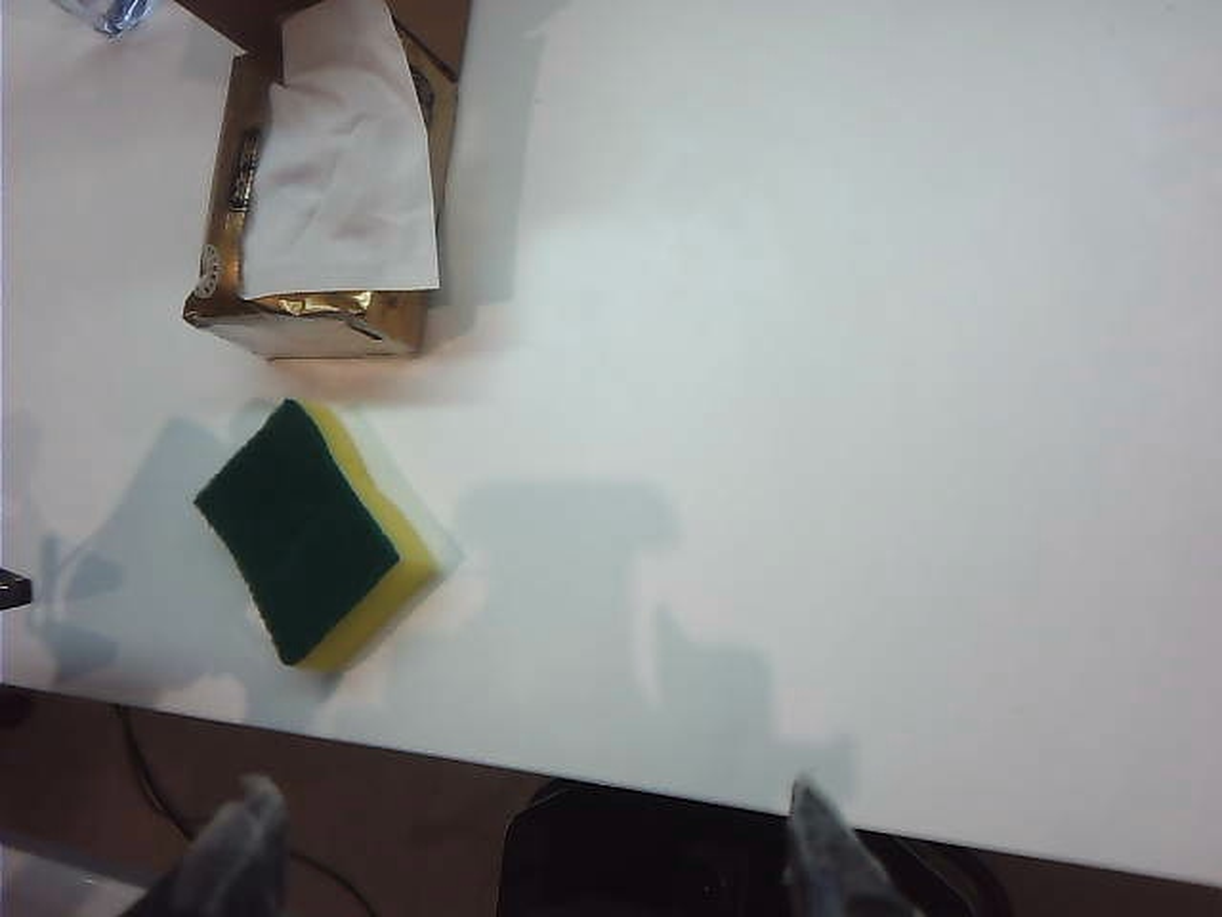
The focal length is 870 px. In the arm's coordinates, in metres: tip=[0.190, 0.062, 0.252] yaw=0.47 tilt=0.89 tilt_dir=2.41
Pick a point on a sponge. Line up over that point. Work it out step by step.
Sponge: at (329, 554)
Going straight down, the gripper lands at: (878, 727)
Gap right in the image ≈ -0.219 m
Gap up in the image ≈ 0.064 m
Image right, in the arm's axes = (cos(yaw), sin(yaw)) = (cos(0.47), sin(0.47)) = (0.892, 0.453)
Image up, in the arm's axes = (-sin(yaw), cos(yaw)) = (-0.453, 0.892)
Move = gap right × image right + gap up × image up = -0.219 × (0.892, 0.453) + 0.064 × (-0.453, 0.892) = (-0.224, -0.042) m
Goal = tip + move = (0.190, 0.062) + (-0.224, -0.042) = (-0.034, 0.020) m
Length of the move = √((-0.224)² + (-0.042)²) = 0.228 m
Lined up before the move (within 0.02 m)? 0.228 ≥ 0.02, so no
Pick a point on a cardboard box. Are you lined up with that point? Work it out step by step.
Cardboard box: at (312, 323)
Going straight down, the gripper lands at: (878, 727)
Gap right in the image ≈ -0.223 m
Gap up in the image ≈ 0.162 m
Image right, in the arm's axes = (cos(yaw), sin(yaw)) = (cos(0.47), sin(0.47)) = (0.892, 0.453)
Image up, in the arm's axes = (-sin(yaw), cos(yaw)) = (-0.453, 0.892)
Move = gap right × image right + gap up × image up = -0.223 × (0.892, 0.453) + 0.162 × (-0.453, 0.892) = (-0.272, 0.043) m
Goal = tip + move = (0.190, 0.062) + (-0.272, 0.043) = (-0.082, 0.105) m
Length of the move = √((-0.272)² + 0.043²) = 0.275 m
Lined up (within 0.02 m)? 0.275 ≥ 0.02, so no
